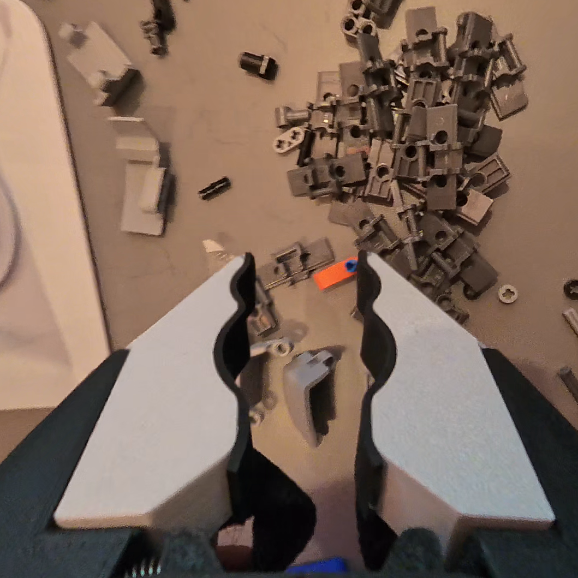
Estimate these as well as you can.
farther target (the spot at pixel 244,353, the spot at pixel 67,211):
the spot at pixel 67,211
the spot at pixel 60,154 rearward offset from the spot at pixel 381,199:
2 inches
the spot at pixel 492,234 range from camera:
7 inches
